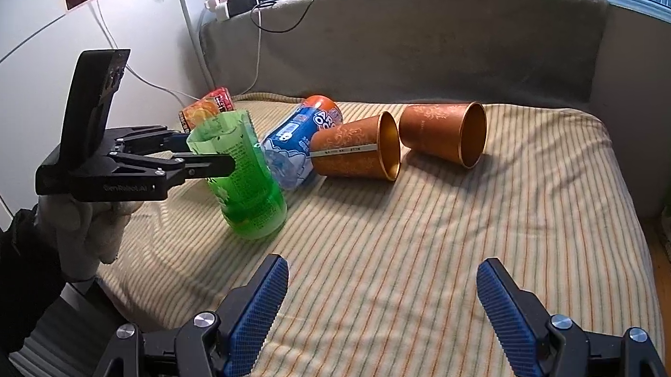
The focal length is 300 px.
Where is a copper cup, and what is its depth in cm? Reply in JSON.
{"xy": [363, 148], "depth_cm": 28.8}
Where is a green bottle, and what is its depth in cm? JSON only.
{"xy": [250, 198], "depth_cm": 24.9}
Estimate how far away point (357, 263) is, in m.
0.243
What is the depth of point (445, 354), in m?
0.173
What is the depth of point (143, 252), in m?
0.277
